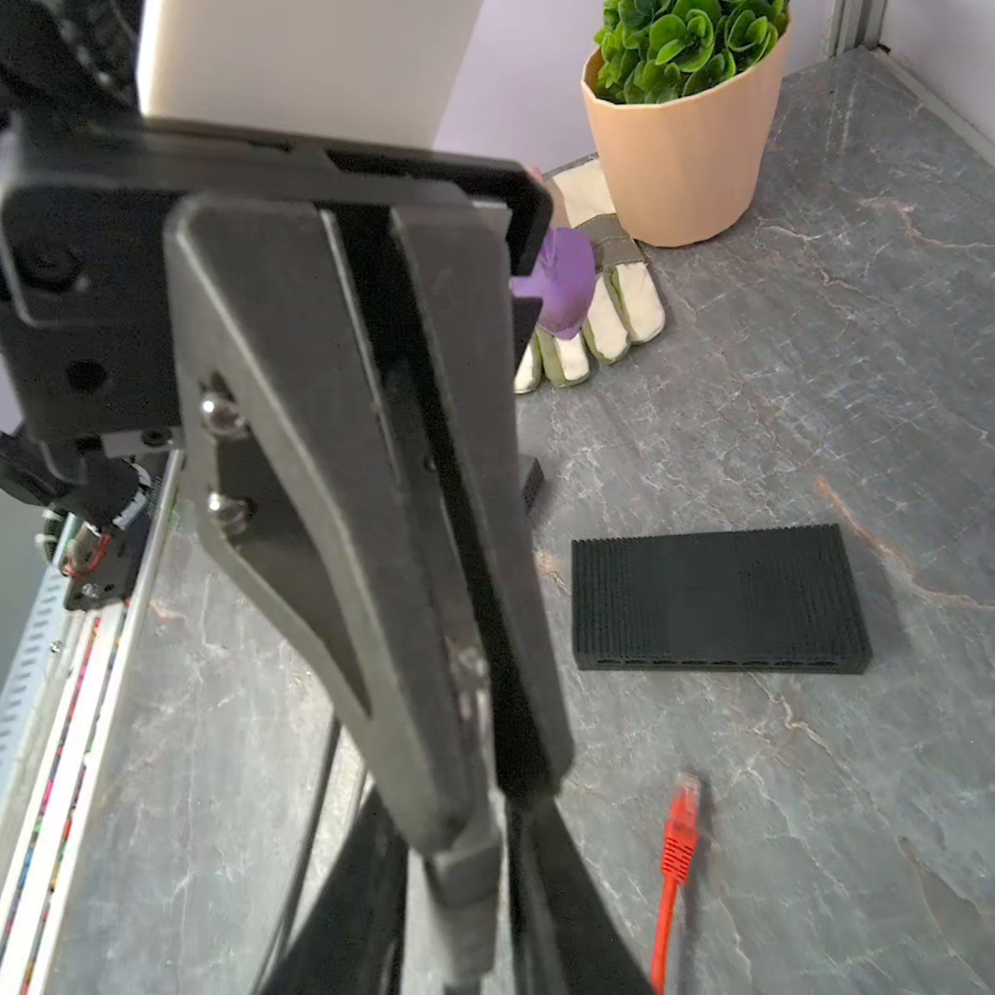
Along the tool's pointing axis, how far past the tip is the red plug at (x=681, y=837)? 0.100 metres.
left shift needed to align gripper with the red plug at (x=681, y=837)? No.
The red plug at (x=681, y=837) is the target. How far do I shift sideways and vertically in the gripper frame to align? Right 0.108 metres and down 0.171 metres.
